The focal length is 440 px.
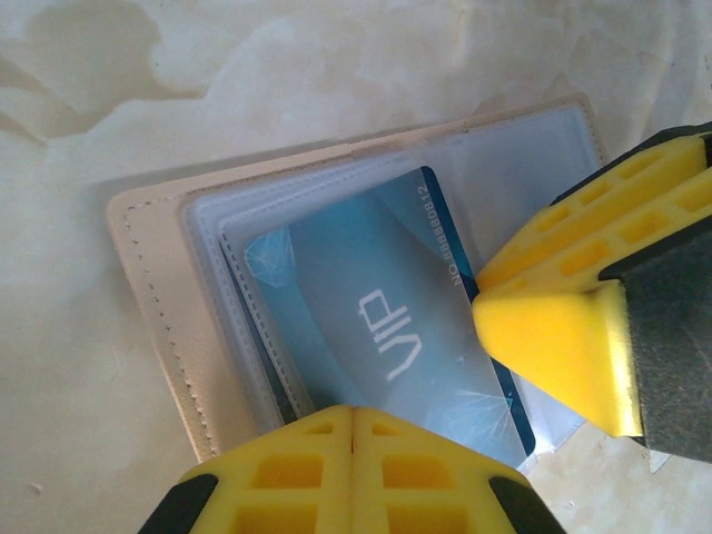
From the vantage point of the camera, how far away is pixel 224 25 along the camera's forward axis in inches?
4.18

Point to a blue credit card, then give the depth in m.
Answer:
(367,300), 0.105 m

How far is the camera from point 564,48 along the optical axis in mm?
165

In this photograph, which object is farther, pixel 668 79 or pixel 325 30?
pixel 668 79

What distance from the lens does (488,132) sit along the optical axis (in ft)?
0.463

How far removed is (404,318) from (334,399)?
2.6 cm

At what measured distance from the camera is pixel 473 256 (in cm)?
13.0

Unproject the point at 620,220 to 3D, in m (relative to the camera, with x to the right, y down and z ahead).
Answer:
(0.056, -0.010, 0.090)

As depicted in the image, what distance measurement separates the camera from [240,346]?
0.306ft

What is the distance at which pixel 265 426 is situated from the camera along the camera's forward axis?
94 millimetres

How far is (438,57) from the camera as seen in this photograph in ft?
0.446

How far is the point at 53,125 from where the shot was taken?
0.288 feet

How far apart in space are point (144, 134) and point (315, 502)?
8.2 centimetres

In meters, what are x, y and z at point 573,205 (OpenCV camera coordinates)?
(0.061, -0.018, 0.117)

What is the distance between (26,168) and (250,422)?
69mm

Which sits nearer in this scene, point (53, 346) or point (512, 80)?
point (53, 346)

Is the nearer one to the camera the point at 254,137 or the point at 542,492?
the point at 254,137
